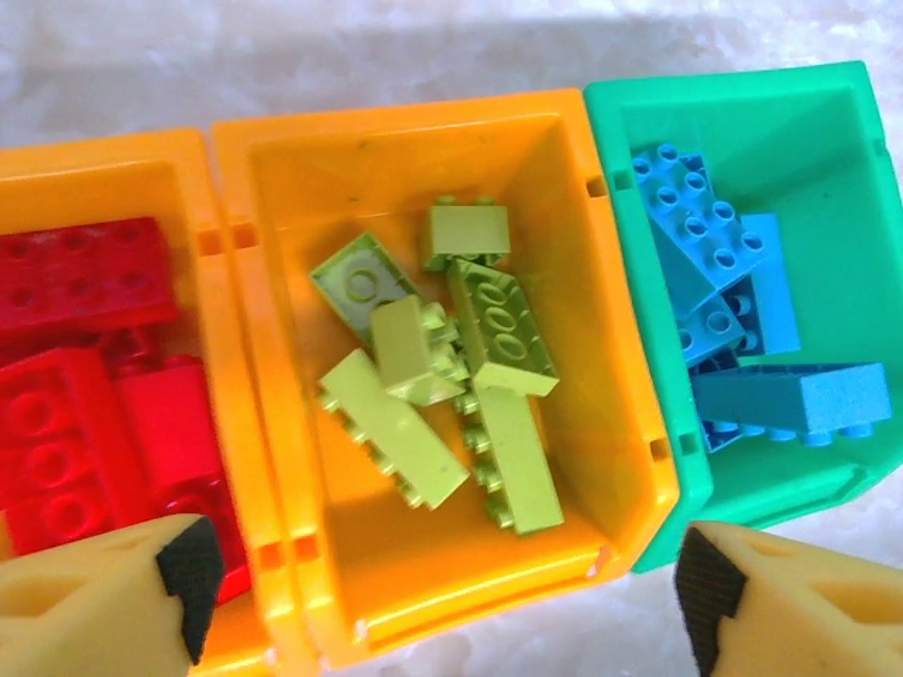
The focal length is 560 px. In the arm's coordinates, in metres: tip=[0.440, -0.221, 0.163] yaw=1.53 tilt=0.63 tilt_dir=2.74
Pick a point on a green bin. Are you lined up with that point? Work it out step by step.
Green bin: pixel (734, 92)
Going straight down, the gripper lands at: (360, 468)
Gap right in the image ≈ 0.122 m
Gap up in the image ≈ 0.139 m
Image right, in the arm's axes = (cos(yaw), sin(yaw)) = (cos(1.53), sin(1.53)) = (0.041, 0.999)
Image up, in the arm's axes = (-sin(yaw), cos(yaw)) = (-0.999, 0.041)
Move = gap right × image right + gap up × image up = 0.122 × (0.041, 0.999) + 0.139 × (-0.999, 0.041) = (-0.134, 0.128) m
New position = tip + move = (0.440, -0.221) + (-0.134, 0.128) = (0.306, -0.093) m
Length of the move = √((-0.134)² + 0.128²) = 0.185 m
Lined up (within 0.02 m)? 0.185 ≥ 0.02, so no
